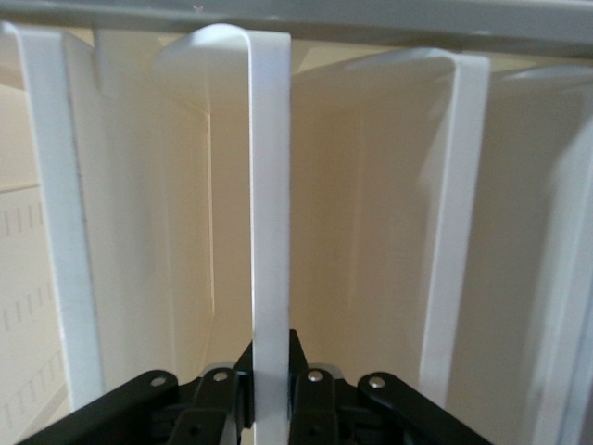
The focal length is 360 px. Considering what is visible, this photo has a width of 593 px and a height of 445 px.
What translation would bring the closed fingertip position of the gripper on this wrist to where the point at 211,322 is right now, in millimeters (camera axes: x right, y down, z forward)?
(-88, 45, 240)

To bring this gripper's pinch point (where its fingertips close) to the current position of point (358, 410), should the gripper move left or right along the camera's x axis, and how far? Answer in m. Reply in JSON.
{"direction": "right", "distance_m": 0.028}

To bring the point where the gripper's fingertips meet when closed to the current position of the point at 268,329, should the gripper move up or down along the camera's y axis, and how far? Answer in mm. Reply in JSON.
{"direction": "up", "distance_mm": 28}

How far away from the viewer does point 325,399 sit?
103mm

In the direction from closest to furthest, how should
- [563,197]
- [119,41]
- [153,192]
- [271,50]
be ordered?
[271,50], [119,41], [563,197], [153,192]

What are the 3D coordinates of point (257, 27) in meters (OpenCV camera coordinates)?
(-0.013, -0.063, 0.113)

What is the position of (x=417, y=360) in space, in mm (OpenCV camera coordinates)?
(48, 55, 147)

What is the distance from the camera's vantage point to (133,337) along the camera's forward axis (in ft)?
0.531

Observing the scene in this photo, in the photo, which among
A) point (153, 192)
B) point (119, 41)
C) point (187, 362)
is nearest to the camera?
point (119, 41)

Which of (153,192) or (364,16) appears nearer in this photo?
(364,16)

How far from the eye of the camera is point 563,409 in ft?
0.555

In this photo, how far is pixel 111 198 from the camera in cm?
13.8

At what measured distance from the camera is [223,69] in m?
0.148

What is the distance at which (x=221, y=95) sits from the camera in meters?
0.228

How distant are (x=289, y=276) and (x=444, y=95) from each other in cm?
8.5

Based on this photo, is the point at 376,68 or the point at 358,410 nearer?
the point at 358,410

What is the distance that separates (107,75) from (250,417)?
133 mm

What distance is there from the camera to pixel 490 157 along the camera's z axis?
0.191 meters

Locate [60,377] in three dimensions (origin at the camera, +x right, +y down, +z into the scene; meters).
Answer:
(-0.157, 0.100, 0.234)

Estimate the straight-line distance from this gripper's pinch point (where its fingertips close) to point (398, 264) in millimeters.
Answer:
73

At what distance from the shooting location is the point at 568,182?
0.518ft

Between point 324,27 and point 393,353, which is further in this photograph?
point 393,353

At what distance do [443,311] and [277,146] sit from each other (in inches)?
3.53

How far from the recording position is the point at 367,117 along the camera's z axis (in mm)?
216

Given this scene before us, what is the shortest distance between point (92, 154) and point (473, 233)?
189 millimetres

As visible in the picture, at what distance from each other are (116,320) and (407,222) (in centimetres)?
12.9

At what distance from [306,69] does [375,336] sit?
14.2 centimetres
